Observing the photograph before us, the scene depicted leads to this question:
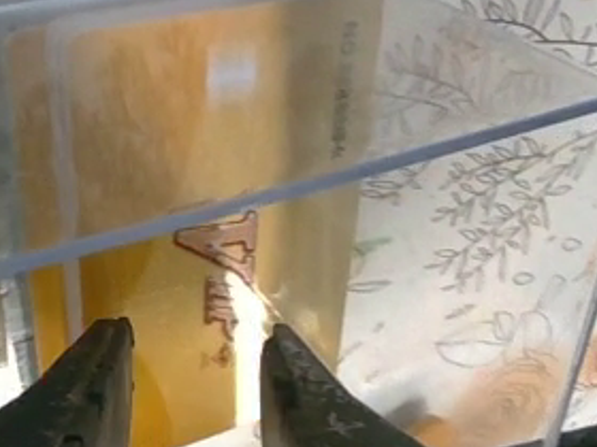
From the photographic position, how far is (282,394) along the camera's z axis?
0.111 metres

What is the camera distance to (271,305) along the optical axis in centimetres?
17.2

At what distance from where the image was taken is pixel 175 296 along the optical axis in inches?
5.96

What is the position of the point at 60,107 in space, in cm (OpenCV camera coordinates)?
(-3.4, -1.6, 12.7)

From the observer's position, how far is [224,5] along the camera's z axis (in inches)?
5.49

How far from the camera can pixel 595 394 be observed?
0.920 ft

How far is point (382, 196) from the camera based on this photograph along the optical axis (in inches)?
7.45

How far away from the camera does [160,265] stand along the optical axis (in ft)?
0.480

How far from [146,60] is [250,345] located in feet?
0.198

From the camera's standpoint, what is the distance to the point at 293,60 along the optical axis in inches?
5.60

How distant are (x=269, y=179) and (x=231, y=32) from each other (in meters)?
0.024

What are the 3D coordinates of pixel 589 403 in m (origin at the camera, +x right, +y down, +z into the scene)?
(0.085, 0.053, 0.280)

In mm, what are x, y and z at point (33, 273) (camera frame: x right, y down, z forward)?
(-41, 8, 139)

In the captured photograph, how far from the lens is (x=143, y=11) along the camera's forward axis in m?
0.134

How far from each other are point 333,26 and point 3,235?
6.1 cm
